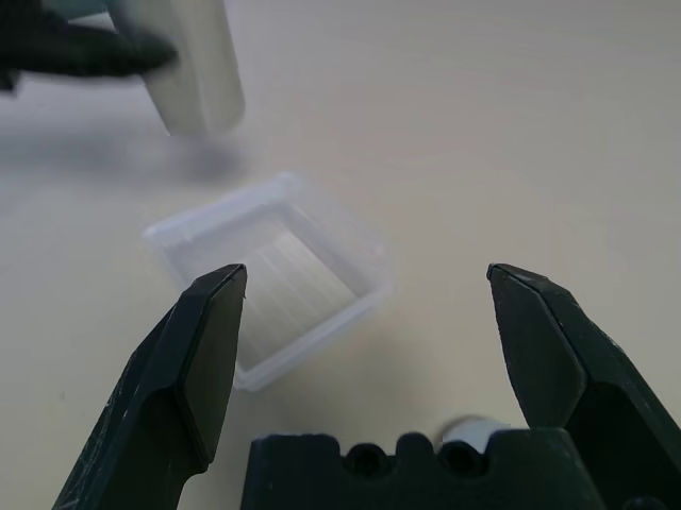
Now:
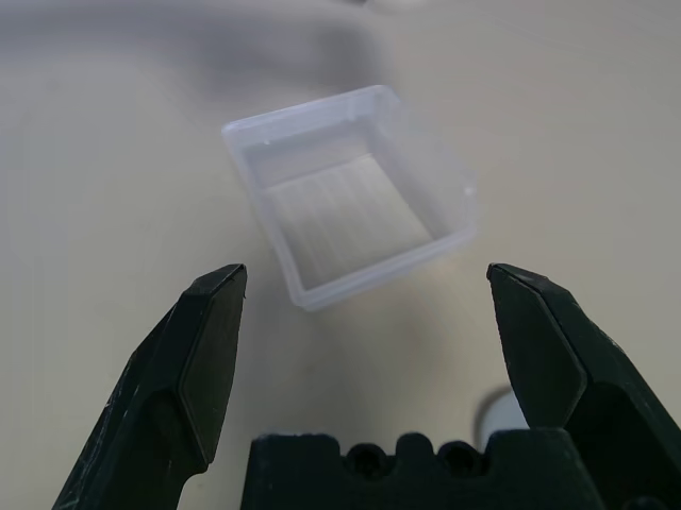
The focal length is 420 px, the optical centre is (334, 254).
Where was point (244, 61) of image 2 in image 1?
[160, 167]
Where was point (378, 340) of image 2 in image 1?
[323, 404]
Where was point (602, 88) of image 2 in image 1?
[479, 141]
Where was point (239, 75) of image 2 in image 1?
[158, 181]
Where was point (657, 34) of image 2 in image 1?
[511, 93]
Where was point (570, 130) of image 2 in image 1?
[460, 180]
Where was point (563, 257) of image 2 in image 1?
[474, 291]
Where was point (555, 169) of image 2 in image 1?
[454, 216]
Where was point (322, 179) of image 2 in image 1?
[249, 262]
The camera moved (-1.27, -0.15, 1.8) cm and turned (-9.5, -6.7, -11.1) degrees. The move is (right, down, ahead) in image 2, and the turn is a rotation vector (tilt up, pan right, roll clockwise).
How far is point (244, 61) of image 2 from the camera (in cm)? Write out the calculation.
In image 1: (160, 167)
Lens distortion: small
Without the rotation = (160, 167) rotated by (9.5, 6.7, 11.1) degrees = (234, 68)
Shift in x = 234 − 244 = -10 px
Pixels from centre = 234 − 334 = -100 px
Depth = (focal length × move right − pixels from centre × move ahead) / shift = (420 × (-1.27) − (-100) × 1.8) / (-10) = (-533.4 − (-180)) / (-10) = -353.4 / (-10) = 35.3 cm
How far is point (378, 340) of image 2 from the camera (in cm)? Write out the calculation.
In image 1: (323, 404)
Lens distortion: small
Without the rotation = (323, 404) rotated by (9.5, 6.7, 11.1) degrees = (350, 330)
Shift in x = 350 − 378 = -28 px
Pixels from centre = 350 − 334 = 16 px
Depth = (focal length × move right − pixels from centre × move ahead) / shift = (420 × (-1.27) − 16 × 1.8) / (-28) = (-533.4 − 28.8) / (-28) = -562.2 / (-28) = 20.1 cm
